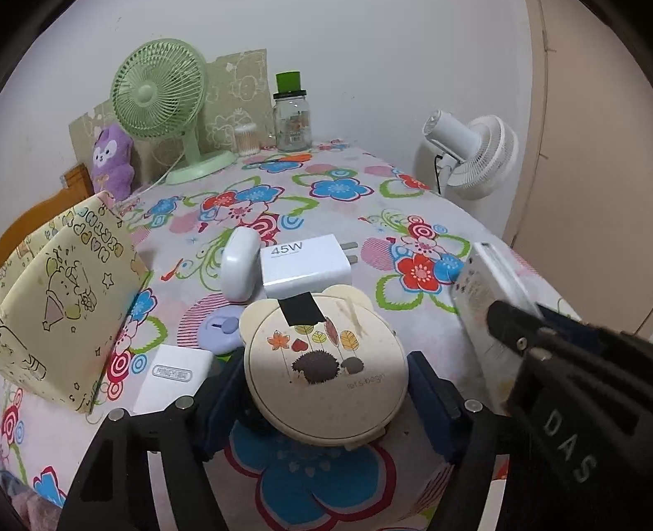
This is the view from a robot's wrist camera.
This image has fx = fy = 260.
The camera is separated from the round cream case at (325, 390) by 93 mm.
The white oval case at (240, 265) has a depth from the camera of 153 mm.
The remote at (486, 294) has a depth from the camera of 122 mm.
The green fan at (163, 103) lies at roughly 315 mm from the camera.
Of the two, the white charger block at (175, 377) and the spot at pixel (330, 431), the farther is the white charger block at (175, 377).
Out of the spot at pixel (377, 283) and the spot at pixel (198, 211), the one further from the camera is the spot at pixel (198, 211).
Straight-line distance, the green fan at (163, 103) to the remote at (486, 294): 524 mm.
